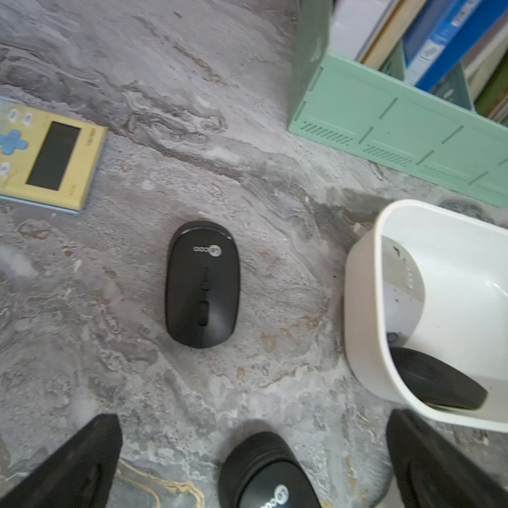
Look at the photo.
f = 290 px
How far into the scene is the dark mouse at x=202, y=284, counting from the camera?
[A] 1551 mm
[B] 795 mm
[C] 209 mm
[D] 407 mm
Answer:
C
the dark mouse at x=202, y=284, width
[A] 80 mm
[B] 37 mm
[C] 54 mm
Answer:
C
